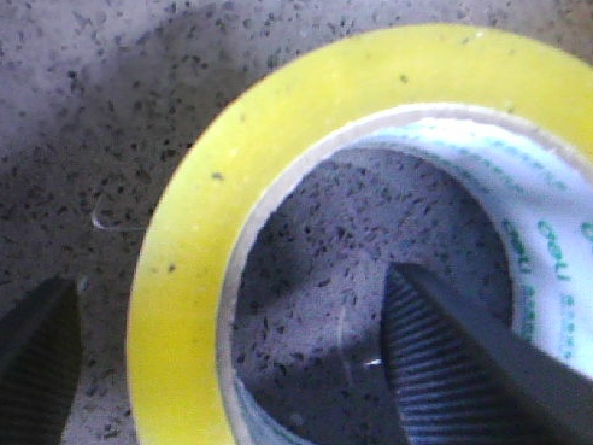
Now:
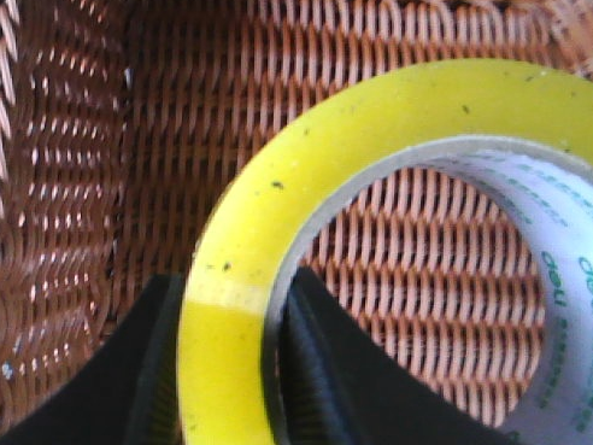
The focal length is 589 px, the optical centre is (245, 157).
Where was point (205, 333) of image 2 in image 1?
moved
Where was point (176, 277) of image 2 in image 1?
on the gripper
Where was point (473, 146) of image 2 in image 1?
moved
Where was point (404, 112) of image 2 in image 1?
moved
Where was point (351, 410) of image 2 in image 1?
on the gripper
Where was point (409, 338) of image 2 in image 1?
out of view
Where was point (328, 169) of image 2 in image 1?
moved
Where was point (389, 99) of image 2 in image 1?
moved
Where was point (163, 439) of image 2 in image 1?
on the gripper
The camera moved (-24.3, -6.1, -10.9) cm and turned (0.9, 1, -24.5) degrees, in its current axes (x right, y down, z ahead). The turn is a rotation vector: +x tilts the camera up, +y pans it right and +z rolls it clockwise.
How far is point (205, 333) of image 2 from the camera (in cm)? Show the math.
Same point in image 1: it moved, so can't triangulate
Depth ≈ 9.4 cm
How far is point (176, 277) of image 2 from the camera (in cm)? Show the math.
Same point in image 1: it moves with the camera, so can't triangulate
Depth ≈ 10.6 cm
